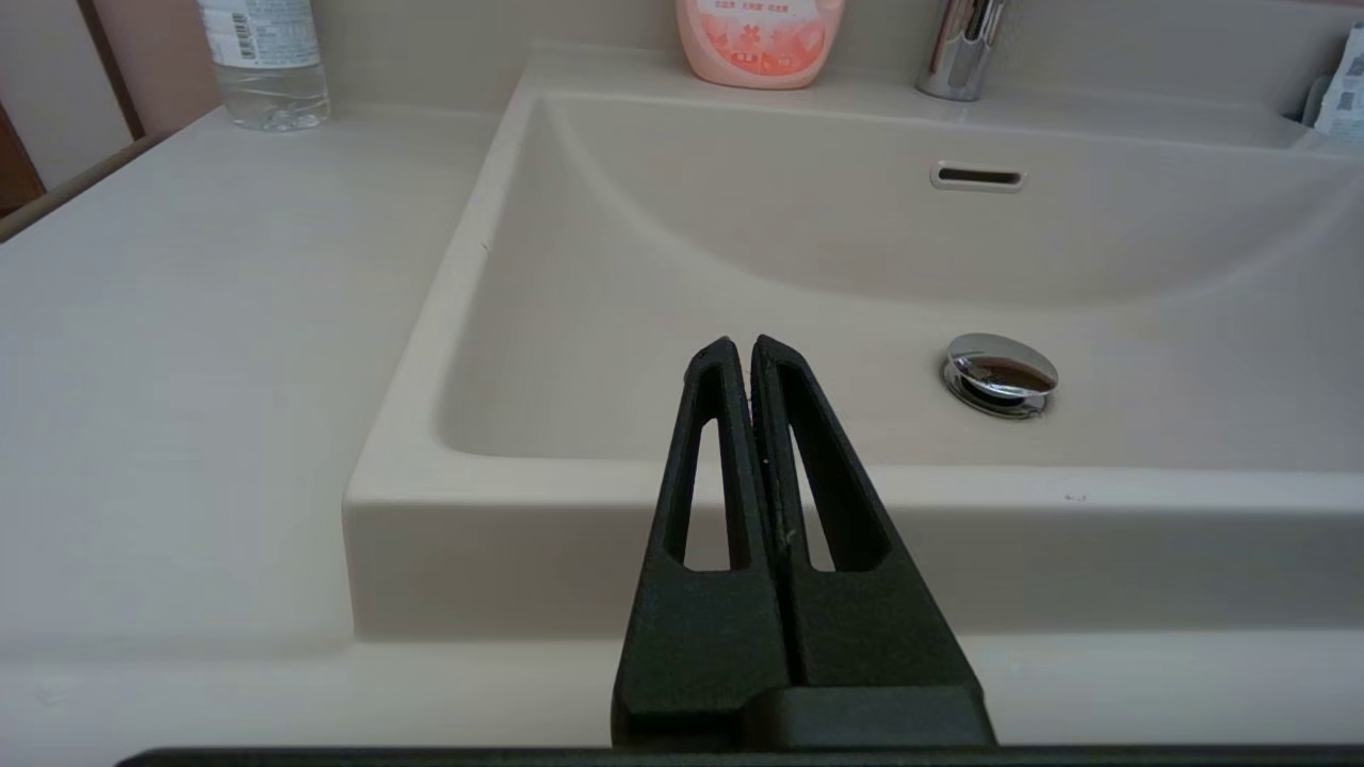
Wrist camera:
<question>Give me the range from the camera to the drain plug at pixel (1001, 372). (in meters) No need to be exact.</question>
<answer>0.43 m.</answer>
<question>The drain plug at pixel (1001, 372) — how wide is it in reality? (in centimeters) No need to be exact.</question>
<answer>7 cm.</answer>
